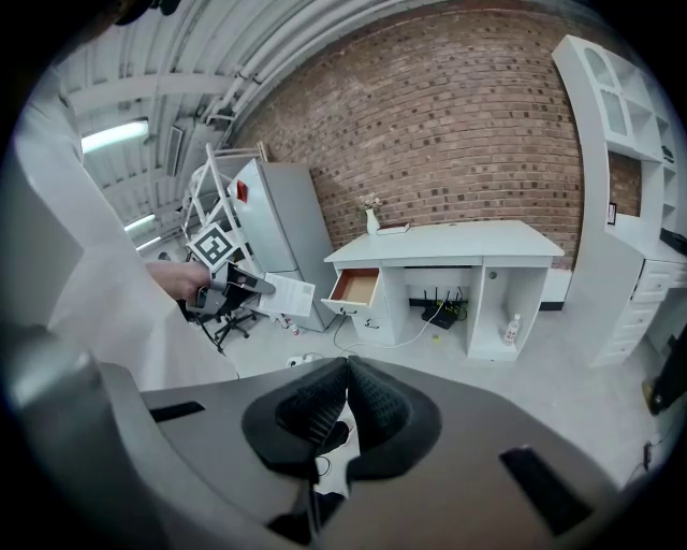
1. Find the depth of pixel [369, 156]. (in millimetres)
1161mm
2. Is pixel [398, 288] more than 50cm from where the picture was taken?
Yes
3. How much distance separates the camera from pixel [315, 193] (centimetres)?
149.1cm
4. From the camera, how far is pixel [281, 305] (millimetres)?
379mm
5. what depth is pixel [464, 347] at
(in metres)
0.993m
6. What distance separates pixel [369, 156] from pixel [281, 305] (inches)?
54.3in
